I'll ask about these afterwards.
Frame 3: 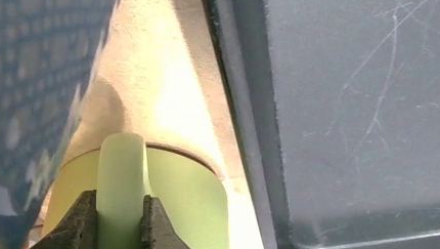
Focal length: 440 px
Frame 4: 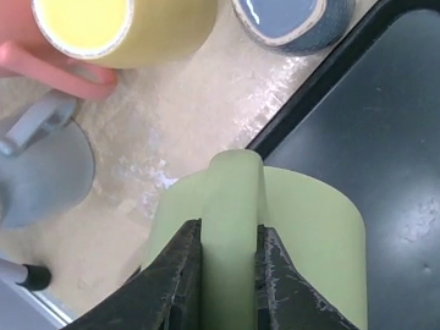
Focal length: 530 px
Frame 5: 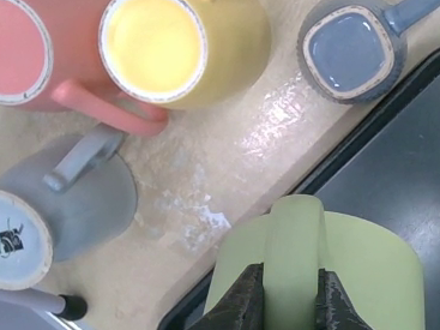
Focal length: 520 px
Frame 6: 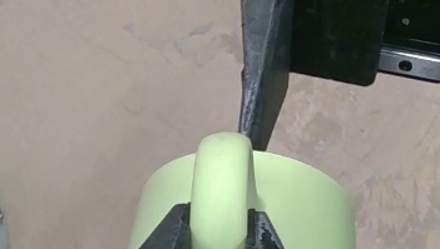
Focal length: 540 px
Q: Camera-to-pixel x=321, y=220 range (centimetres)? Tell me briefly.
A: Roughly 16.5 cm.
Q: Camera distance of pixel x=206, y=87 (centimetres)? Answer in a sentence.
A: The camera is 67.2 cm from pixel x=206, y=87.
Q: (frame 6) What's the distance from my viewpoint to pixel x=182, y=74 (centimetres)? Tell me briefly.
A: Somewhere near 68.0 cm.
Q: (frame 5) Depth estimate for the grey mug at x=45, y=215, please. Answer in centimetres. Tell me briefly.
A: Approximately 33.4 cm.
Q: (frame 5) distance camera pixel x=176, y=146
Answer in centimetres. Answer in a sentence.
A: I'd say 39.1 cm.
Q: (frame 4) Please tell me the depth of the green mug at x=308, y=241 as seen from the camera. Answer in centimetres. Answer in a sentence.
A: That's 16.0 cm.
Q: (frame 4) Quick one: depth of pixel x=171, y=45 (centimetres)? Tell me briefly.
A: Around 30.6 cm.
